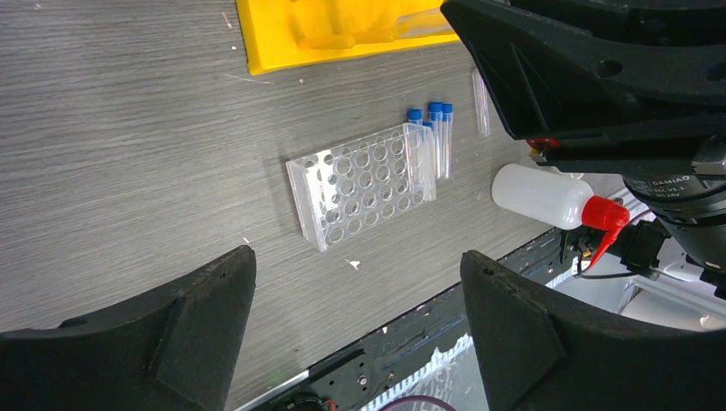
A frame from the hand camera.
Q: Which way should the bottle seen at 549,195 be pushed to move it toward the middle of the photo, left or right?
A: left
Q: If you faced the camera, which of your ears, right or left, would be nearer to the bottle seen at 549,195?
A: left
